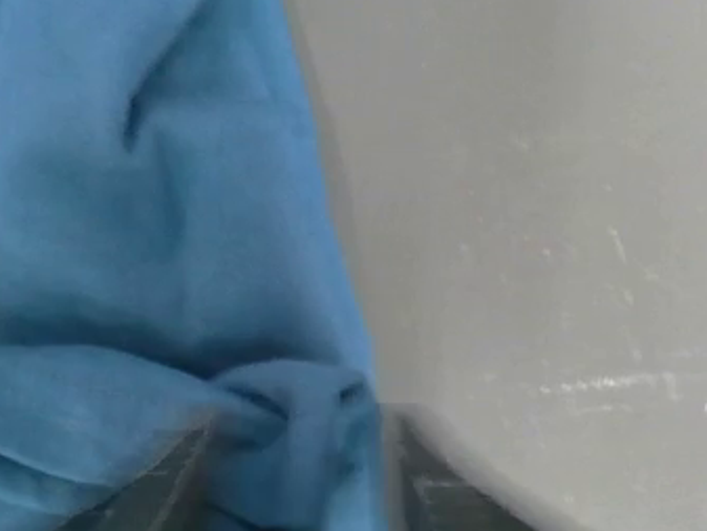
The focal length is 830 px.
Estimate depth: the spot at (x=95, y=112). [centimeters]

15.7cm, roughly.

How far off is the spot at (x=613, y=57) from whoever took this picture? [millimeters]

The spot at (x=613, y=57) sits about 189mm away.

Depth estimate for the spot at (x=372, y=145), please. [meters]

Looks like 0.188m.

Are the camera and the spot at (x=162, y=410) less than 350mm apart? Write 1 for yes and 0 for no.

1

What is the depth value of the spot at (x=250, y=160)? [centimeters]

16.5cm from the camera.

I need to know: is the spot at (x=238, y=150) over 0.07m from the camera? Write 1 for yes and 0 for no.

1

